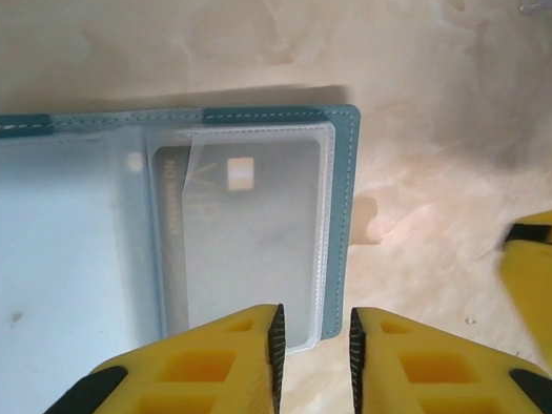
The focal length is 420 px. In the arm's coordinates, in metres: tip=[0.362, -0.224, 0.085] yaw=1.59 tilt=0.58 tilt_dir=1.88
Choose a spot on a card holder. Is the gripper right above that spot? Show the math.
Card holder: at (80, 234)
Where the gripper would land: (230, 235)
Error right in the image ≈ -0.044 m
Error up in the image ≈ 0.010 m
Image right, in the arm's axes = (cos(yaw), sin(yaw)) = (cos(1.59), sin(1.59)) = (-0.019, 1.000)
Image up, in the arm's axes = (-sin(yaw), cos(yaw)) = (-1.000, -0.019)
Move = error right × image right + error up × image up = -0.044 × (-0.019, 1.000) + 0.010 × (-1.000, -0.019) = (-0.009, -0.044) m
New position = tip + move = (0.362, -0.224) + (-0.009, -0.044) = (0.353, -0.268) m
Length of the move = √((-0.009)² + (-0.044)²) = 0.045 m
Lined up (within 0.02 m)? 0.045 ≥ 0.02, so no
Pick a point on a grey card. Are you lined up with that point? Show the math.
Grey card: at (248, 234)
Where the gripper would land: (230, 235)
Error right in the image ≈ 0.006 m
Error up in the image ≈ -0.001 m
Image right, in the arm's axes = (cos(yaw), sin(yaw)) = (cos(1.59), sin(1.59)) = (-0.019, 1.000)
Image up, in the arm's axes = (-sin(yaw), cos(yaw)) = (-1.000, -0.019)
Move = error right × image right + error up × image up = 0.006 × (-0.019, 1.000) + (-0.001) × (-1.000, -0.019) = (0.001, 0.006) m
New position = tip + move = (0.362, -0.224) + (0.001, 0.006) = (0.363, -0.218) m
Length of the move = √(0.001² + 0.006²) = 0.006 m
Lined up (within 0.02 m)? 0.006 < 0.02, so yes
